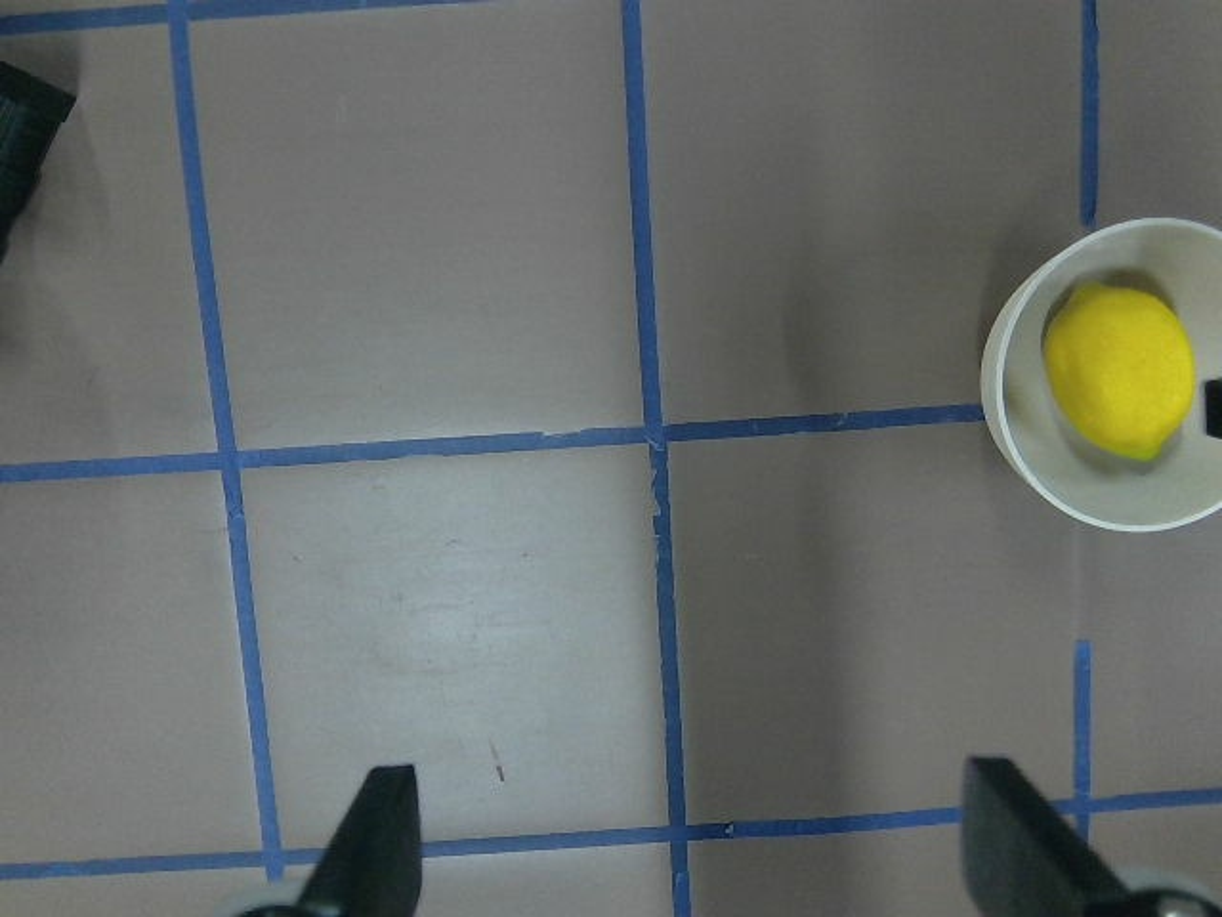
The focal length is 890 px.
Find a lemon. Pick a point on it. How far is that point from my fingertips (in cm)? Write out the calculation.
Where the fingertips would meet: pixel (684, 779), depth ~ 16.0 cm
Lemon: pixel (1117, 352), depth ~ 44.0 cm
Ahead = object depth - fingertip depth = 44.0 - 16.0 = 28.0 cm
Right of the fingertips ~ 23.7 cm
Down from the fingertips ~ -11.2 cm
Total distance = sqrt(ahead**2 + right**2 + down**2) = sqrt(28.0**2 + 23.7**2 + (-11.2)**2) = 38.4 cm
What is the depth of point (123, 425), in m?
0.49
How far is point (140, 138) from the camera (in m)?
0.47
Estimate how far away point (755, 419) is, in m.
0.49
